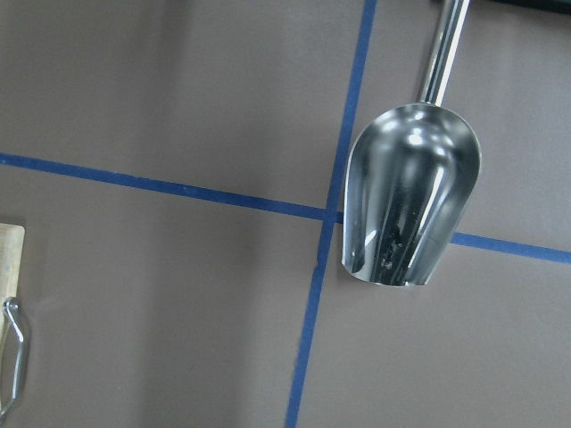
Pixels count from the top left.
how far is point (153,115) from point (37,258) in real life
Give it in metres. Close to 0.161 m.
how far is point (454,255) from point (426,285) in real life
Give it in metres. Close to 0.035 m.
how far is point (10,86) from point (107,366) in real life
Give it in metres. Close to 0.260 m.
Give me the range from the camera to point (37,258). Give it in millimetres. I'd estimate 361 mm.
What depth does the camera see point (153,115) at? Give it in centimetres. 35.7 cm.
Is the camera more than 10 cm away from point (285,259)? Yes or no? Yes
